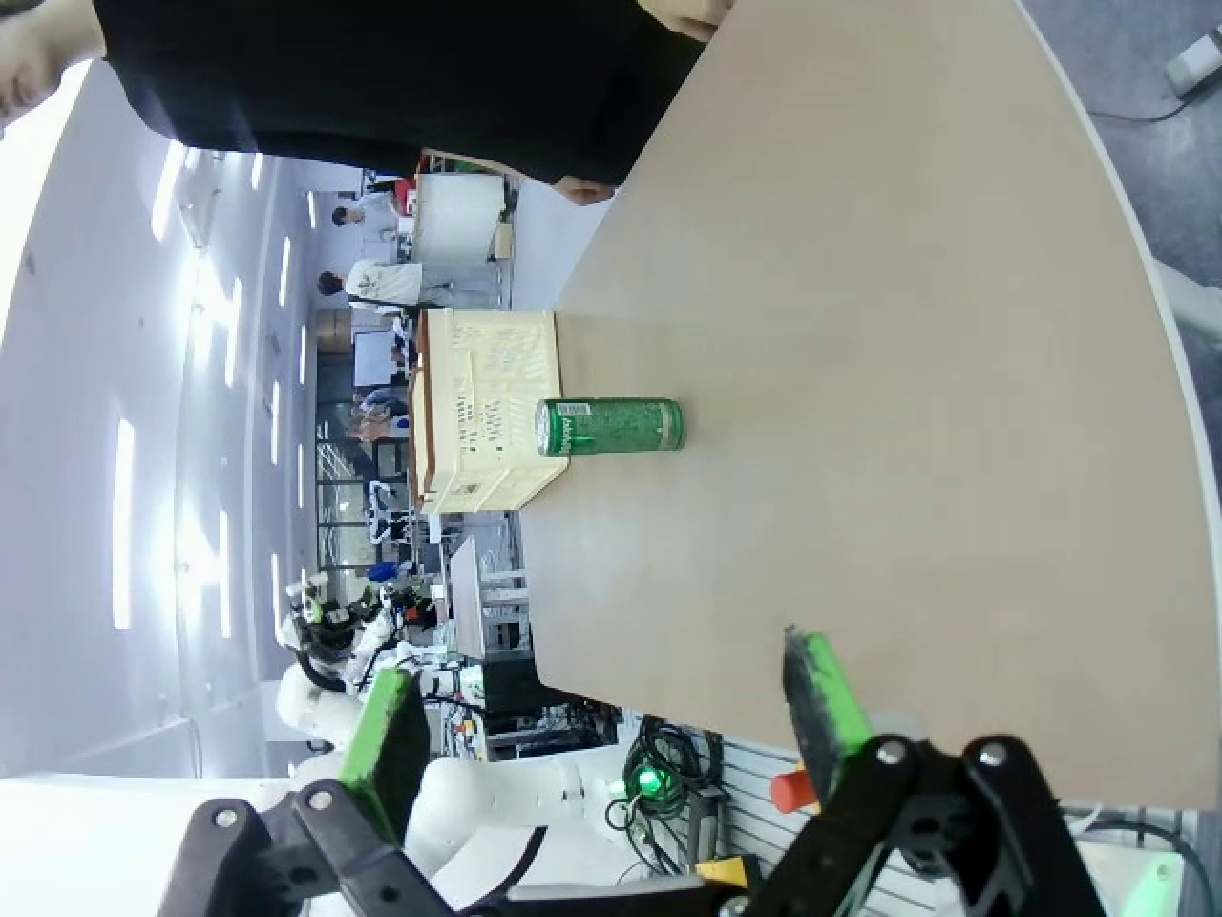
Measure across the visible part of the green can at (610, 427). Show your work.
Physical size ≈ 4.9 cm
Edge pixels: (609, 398), (611, 451)
Size in pixels = sqrt((611 - 609)^2 + (451 - 398)^2) = 53 px
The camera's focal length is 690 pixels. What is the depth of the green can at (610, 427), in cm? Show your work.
Distance from the camera = focal length * physical size / size in pixels = 690 * 4.9 / 53 = 63.8 cm
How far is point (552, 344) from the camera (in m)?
0.997
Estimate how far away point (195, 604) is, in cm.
399.8
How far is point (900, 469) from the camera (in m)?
0.384
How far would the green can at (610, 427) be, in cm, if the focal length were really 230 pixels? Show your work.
Distance from the camera = focal length * physical size / size in pixels = 230 * 4.9 / 53 = 21.3 cm
